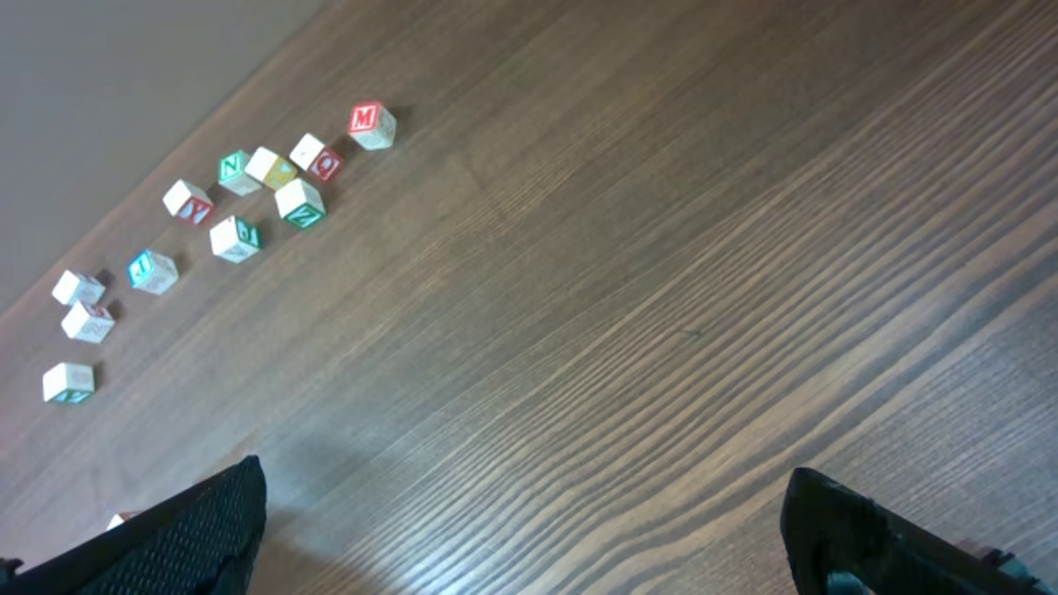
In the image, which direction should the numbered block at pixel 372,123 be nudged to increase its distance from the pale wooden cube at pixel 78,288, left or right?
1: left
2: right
2
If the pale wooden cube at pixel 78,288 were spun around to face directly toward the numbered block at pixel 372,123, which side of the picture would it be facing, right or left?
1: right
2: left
1
